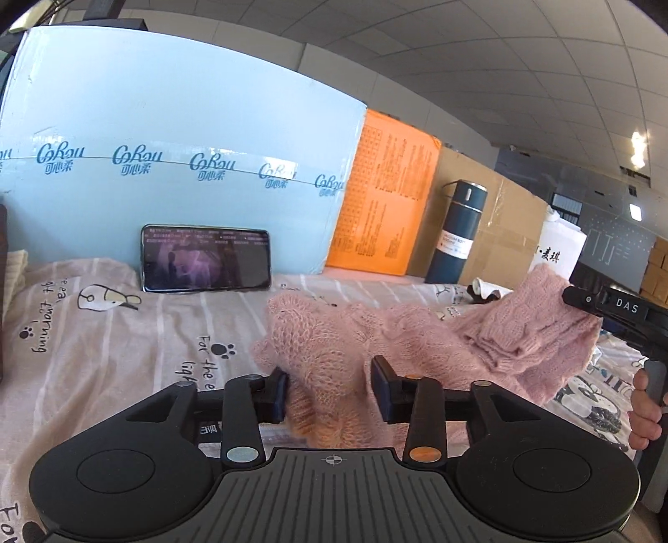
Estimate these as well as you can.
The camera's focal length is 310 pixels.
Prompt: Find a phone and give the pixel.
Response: (206, 259)

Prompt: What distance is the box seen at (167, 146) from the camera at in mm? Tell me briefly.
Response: The z-distance from the camera to the box seen at (167, 146) is 270 mm.

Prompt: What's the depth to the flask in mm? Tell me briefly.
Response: The flask appears at a camera distance of 557 mm.

